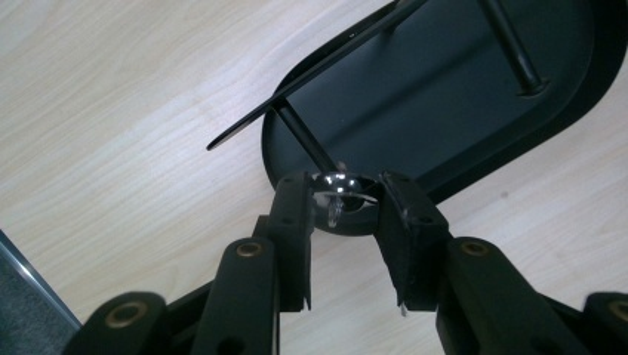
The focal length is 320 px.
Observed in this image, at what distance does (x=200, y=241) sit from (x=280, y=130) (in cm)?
12.5

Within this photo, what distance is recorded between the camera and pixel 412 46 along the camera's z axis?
260 mm

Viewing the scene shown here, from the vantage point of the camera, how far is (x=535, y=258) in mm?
298

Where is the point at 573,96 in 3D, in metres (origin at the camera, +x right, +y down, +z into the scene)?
(0.219, -0.068, 0.268)

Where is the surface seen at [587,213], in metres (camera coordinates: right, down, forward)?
(0.249, 0.033, 0.290)

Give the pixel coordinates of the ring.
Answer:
[342, 198]

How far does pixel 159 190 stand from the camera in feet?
0.931

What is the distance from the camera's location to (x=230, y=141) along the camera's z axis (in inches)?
10.88

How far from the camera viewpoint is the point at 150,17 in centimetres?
25.7

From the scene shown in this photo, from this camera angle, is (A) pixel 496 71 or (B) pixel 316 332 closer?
(A) pixel 496 71

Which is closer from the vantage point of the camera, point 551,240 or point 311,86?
point 311,86

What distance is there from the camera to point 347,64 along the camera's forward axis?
26.3 centimetres

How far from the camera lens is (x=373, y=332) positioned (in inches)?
12.25

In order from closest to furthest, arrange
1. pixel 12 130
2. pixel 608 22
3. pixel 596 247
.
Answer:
pixel 608 22, pixel 12 130, pixel 596 247

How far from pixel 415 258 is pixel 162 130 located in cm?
25.9

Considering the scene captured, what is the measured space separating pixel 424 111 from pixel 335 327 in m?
0.217

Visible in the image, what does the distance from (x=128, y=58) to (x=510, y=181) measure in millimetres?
344

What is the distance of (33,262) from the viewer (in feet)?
0.969
